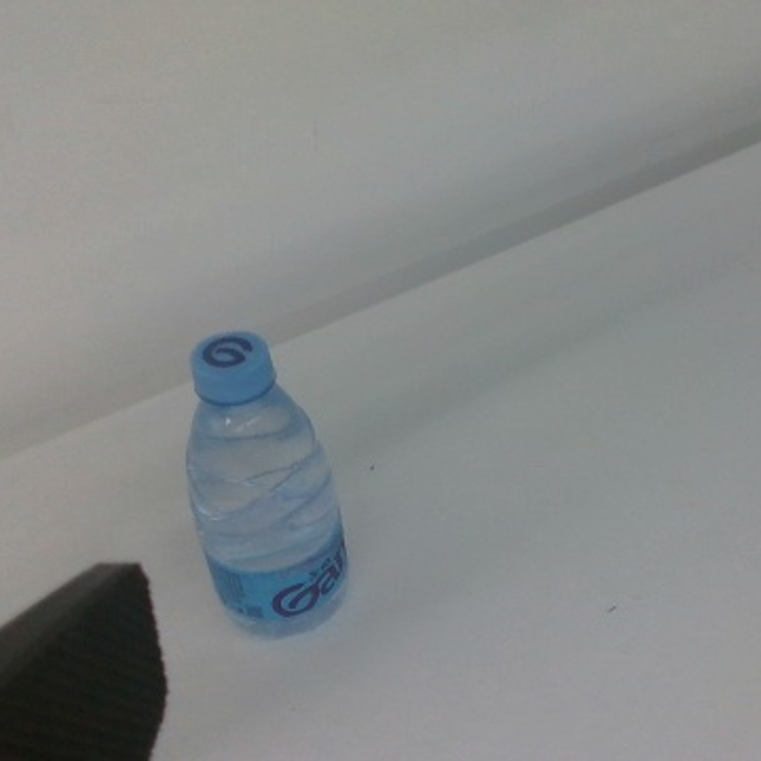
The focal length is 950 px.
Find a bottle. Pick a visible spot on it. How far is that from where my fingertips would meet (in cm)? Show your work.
Where the fingertips would meet: at (533, 615), depth ≈ 11.9 cm
Bottle: at (261, 476), depth ≈ 42.0 cm
Ahead = object depth - fingertip depth = 42.0 - 11.9 = 30.1 cm
Right of the fingertips ≈ -11.0 cm
Down from the fingertips ≈ 1.1 cm
Straight-line distance = √(ahead² + right² + down²) = √(30.1² + (-11.0)² + 1.1²) = 32.1 cm
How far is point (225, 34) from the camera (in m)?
0.571
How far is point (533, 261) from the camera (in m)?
0.726
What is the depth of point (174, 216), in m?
0.619
